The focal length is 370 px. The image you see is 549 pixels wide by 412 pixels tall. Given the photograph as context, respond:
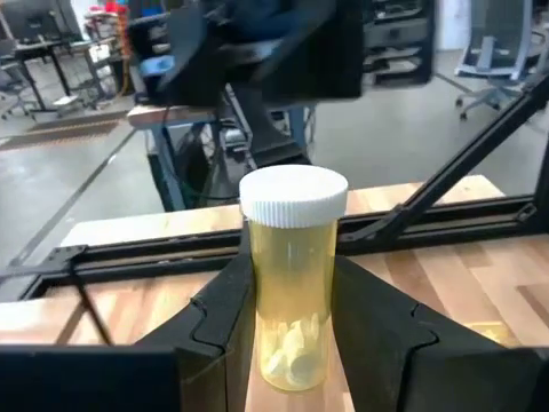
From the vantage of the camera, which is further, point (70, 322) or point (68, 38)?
point (68, 38)

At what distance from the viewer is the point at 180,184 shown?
1.644m

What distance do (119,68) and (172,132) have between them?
4101 millimetres

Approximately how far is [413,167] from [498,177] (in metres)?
0.496

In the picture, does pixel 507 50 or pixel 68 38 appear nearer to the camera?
pixel 507 50

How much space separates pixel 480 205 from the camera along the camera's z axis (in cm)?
54.2

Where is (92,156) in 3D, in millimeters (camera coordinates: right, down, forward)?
(-1678, -457, 3351)

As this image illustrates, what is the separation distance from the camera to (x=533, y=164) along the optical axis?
2261 millimetres

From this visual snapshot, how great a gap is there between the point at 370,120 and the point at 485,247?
3.068 meters

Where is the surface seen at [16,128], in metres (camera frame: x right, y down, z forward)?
(-3.061, -0.916, 4.279)

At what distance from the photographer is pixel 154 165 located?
6.089 feet

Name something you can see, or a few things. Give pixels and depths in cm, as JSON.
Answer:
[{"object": "yellow medicine bottle", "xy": [293, 287], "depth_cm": 9.7}]

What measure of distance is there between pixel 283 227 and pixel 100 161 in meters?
3.496

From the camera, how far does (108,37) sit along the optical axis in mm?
4824

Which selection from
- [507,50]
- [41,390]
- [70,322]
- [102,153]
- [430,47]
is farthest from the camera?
[102,153]

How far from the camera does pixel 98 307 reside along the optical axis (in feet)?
1.626

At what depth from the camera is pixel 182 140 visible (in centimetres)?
176.1

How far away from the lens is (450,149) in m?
2.645
